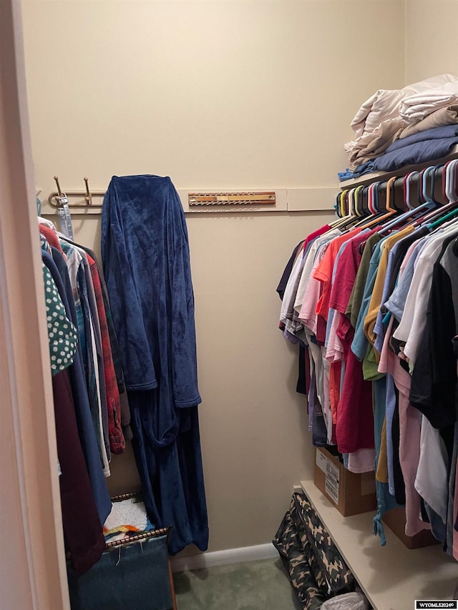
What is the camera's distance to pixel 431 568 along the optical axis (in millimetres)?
1426

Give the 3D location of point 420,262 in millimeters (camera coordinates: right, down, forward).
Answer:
(486, -109, 1040)

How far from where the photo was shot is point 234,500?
195 centimetres

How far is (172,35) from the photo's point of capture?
1.68m

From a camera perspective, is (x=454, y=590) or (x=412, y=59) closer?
(x=454, y=590)

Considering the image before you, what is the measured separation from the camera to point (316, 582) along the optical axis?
1635 millimetres

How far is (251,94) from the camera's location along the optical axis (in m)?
1.77

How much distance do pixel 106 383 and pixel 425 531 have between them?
4.22 ft

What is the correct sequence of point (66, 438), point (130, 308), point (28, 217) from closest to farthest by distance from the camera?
point (28, 217) < point (66, 438) < point (130, 308)

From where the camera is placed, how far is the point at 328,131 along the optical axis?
1.85 m

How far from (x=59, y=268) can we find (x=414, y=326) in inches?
35.6

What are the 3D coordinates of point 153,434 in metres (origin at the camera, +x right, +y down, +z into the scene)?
(-0.31, 0.53, 1.69)

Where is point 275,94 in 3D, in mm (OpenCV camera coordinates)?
(201, -921, 1789)

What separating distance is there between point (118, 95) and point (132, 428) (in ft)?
4.48

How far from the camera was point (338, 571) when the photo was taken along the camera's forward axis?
1510 millimetres

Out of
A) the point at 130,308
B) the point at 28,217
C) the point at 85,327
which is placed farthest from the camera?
the point at 130,308

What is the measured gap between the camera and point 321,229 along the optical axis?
1675 millimetres

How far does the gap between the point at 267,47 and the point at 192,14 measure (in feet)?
1.09

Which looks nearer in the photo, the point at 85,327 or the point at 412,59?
the point at 85,327

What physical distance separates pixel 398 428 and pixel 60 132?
1640 millimetres

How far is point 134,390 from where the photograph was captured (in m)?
1.61

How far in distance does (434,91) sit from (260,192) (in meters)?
0.76
